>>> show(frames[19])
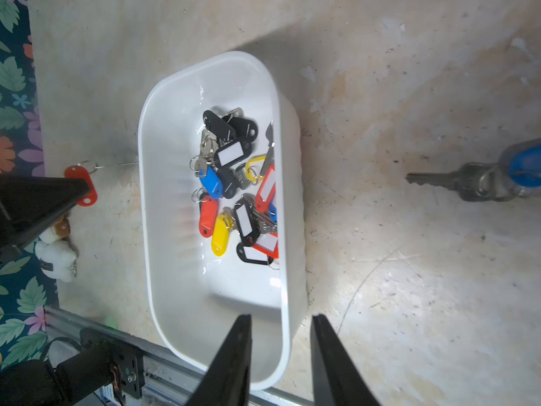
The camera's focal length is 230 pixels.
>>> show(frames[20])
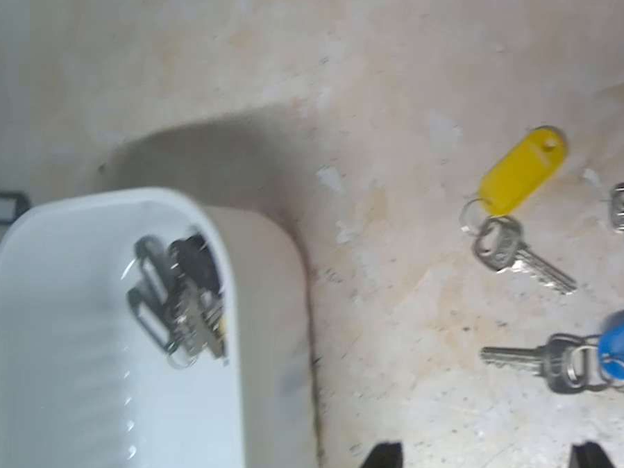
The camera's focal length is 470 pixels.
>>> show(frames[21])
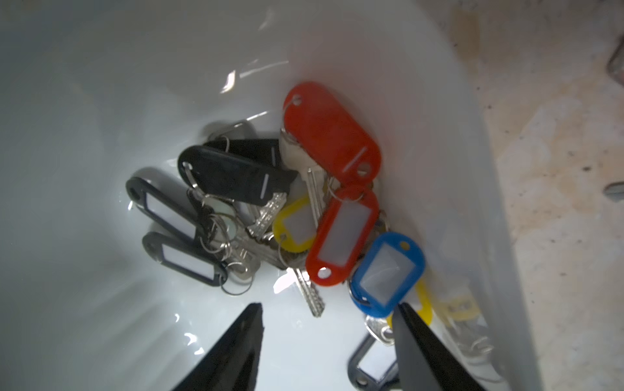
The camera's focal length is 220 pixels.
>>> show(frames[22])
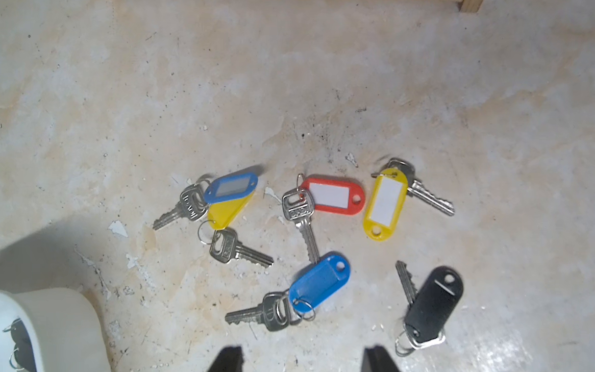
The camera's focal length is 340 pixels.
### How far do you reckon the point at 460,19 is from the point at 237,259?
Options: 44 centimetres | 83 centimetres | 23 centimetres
23 centimetres

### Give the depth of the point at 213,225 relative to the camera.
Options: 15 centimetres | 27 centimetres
27 centimetres

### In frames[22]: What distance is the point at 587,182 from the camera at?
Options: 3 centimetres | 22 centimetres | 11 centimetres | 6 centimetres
22 centimetres

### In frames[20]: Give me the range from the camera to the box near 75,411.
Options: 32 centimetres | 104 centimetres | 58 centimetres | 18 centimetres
32 centimetres

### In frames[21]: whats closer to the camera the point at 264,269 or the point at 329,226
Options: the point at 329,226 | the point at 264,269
the point at 329,226

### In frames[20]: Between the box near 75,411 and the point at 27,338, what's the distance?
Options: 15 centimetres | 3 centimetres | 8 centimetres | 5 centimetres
5 centimetres

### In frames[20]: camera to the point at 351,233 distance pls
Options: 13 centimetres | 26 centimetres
26 centimetres

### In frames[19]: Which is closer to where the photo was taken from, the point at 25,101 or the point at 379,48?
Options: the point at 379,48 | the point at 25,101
the point at 379,48

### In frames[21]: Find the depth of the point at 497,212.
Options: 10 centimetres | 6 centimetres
10 centimetres

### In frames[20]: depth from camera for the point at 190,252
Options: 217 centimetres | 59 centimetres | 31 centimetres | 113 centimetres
31 centimetres

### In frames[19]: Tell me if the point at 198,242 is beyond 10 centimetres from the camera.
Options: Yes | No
Yes

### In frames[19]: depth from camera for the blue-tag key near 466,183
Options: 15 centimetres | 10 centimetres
15 centimetres

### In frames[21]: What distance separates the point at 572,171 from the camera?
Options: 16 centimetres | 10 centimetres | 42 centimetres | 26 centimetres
10 centimetres

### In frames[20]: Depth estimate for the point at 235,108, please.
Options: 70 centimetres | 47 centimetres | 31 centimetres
31 centimetres

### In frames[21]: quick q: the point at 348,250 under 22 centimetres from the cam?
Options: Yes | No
Yes

